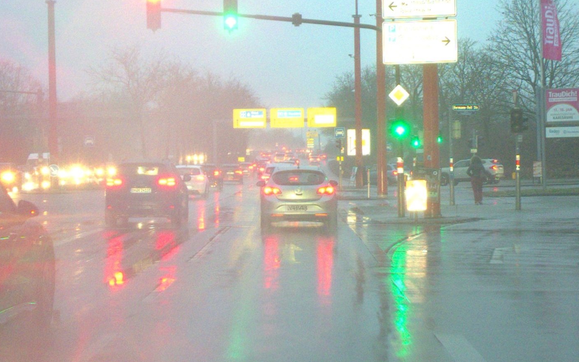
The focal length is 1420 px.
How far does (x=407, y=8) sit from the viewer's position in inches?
1493

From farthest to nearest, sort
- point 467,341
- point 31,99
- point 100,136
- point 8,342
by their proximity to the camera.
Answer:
1. point 100,136
2. point 31,99
3. point 467,341
4. point 8,342

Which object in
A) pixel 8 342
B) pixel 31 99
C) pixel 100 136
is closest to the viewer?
pixel 8 342

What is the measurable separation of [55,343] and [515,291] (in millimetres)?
27115

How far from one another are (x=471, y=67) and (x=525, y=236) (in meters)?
4.70

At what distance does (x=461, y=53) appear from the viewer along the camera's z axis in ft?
123

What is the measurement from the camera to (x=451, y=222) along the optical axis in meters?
36.0

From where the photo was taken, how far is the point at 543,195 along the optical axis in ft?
123

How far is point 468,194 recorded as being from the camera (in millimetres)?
36064

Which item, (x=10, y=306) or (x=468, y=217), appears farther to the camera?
(x=468, y=217)

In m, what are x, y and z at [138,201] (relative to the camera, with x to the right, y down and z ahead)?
(-3.57, 0.47, 33.55)

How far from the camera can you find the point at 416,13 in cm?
3788

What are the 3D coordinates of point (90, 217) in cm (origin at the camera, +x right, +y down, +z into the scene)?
(-1009, 183, 7209)

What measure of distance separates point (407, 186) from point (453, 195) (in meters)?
1.20

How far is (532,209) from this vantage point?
123ft

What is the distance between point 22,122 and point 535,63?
129ft

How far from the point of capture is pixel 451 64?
39.7 metres

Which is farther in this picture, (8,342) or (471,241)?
(471,241)

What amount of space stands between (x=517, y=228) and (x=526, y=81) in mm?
3910

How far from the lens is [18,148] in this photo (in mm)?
71308

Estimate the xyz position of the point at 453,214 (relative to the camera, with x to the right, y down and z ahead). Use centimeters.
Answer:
(420, 84, 3612)

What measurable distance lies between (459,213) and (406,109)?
472 centimetres

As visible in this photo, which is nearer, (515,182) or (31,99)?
(515,182)
